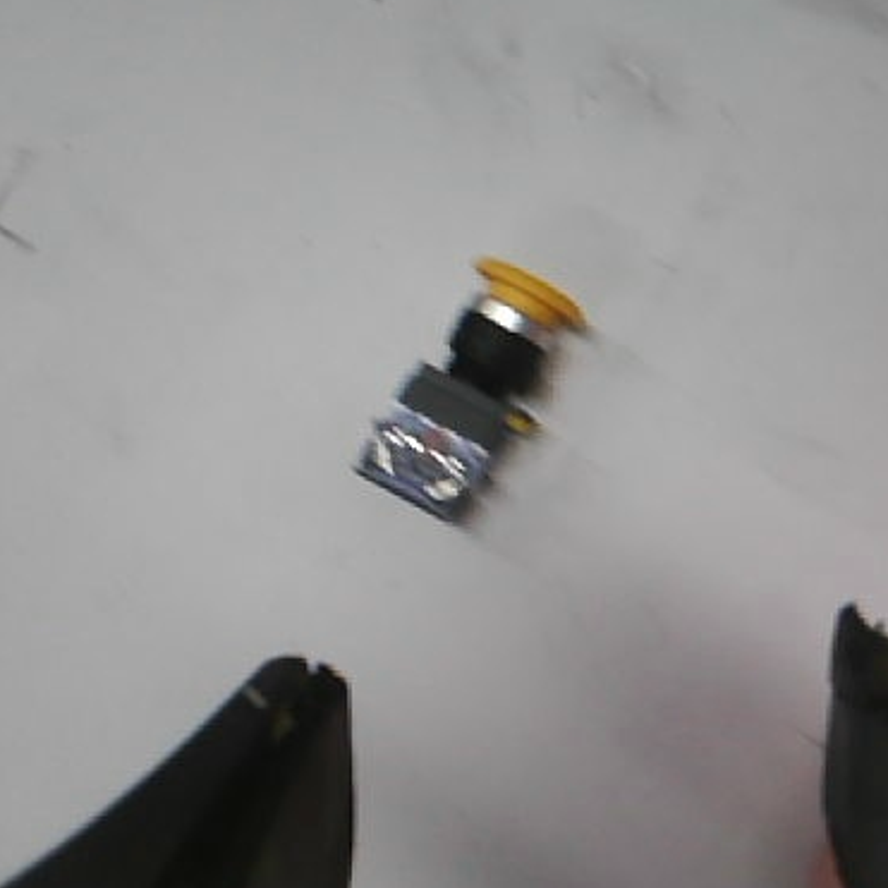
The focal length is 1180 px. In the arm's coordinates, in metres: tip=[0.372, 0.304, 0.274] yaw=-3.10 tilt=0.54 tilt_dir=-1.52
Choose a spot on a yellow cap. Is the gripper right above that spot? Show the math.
Yellow cap: pixel (515, 286)
Where the gripper would land: (593, 661)
Offset right in the image ≈ -0.020 m
Offset up in the image ≈ 0.107 m
Image right, in the arm's axes = (cos(yaw), sin(yaw)) = (cos(-3.10), sin(-3.10)) = (-0.999, -0.042)
Image up, in the arm's axes = (-sin(yaw), cos(yaw)) = (0.042, -0.999)
Move = offset right · image right + offset up · image up = -0.020 · (-0.999, -0.042) + 0.107 · (0.042, -0.999) = (0.024, -0.106) m
Goal = tip + move = (0.372, 0.304) + (0.024, -0.106) = (0.396, 0.198) m
Length of the move = √(0.024² + (-0.106)²) = 0.109 m
Lined up (within 0.02 m)? 0.109 ≥ 0.02, so no
